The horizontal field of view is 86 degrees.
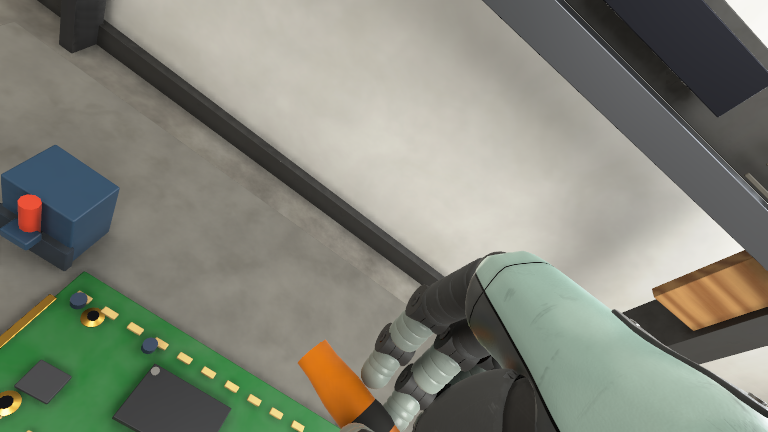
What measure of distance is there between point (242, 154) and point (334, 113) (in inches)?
17.78

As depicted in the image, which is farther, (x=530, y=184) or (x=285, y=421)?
(x=530, y=184)

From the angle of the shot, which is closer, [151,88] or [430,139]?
[430,139]

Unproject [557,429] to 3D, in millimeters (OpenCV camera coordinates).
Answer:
(32, 39, 75)

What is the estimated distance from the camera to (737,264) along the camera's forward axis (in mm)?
887

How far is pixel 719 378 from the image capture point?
0.073 meters

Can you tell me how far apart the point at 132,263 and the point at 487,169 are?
119.1 centimetres

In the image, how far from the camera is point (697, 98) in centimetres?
69.9

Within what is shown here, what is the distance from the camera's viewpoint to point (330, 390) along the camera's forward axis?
17.6 cm

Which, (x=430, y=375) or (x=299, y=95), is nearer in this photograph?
(x=430, y=375)

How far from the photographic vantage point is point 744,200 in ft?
2.365

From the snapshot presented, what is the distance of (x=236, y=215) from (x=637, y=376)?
1.849 ft

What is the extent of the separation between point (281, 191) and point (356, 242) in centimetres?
37.8

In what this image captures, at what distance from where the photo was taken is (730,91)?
623 mm

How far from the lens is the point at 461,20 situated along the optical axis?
117.3cm

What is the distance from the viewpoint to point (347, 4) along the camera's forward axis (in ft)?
4.057

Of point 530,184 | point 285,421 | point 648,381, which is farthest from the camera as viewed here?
point 530,184

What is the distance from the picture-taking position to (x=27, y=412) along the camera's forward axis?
0.349 m

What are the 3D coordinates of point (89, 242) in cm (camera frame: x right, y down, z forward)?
(-31.2, 2.8, 43.7)

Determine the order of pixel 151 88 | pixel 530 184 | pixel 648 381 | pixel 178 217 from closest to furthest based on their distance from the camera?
1. pixel 648 381
2. pixel 178 217
3. pixel 530 184
4. pixel 151 88

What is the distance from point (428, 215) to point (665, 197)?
0.795 meters

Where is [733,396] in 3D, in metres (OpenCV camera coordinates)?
(0.058, 0.030, 0.069)

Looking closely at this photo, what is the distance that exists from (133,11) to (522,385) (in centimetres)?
181.6
